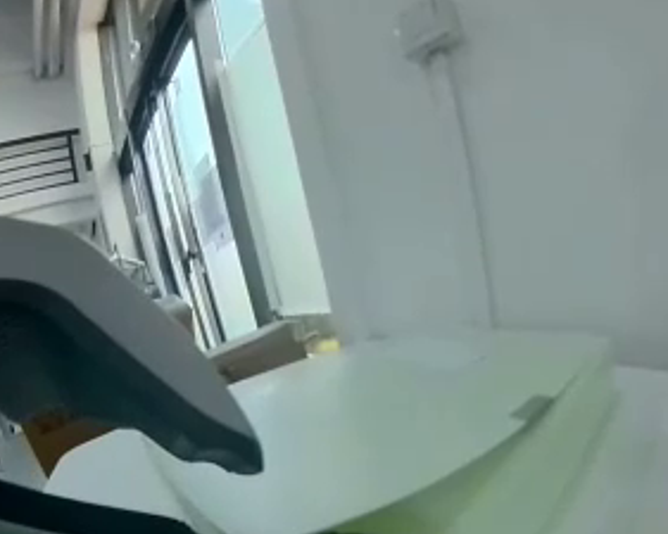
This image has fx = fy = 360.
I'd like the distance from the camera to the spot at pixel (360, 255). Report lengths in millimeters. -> 724 millimeters.
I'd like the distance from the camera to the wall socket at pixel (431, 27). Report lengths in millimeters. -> 494 millimeters.
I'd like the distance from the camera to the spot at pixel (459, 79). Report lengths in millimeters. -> 501 millimeters.
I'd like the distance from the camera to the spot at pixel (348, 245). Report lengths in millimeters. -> 731 millimeters.
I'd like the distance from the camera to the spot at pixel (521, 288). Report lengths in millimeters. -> 472 millimeters.
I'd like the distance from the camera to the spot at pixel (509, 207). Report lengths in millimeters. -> 473 millimeters.
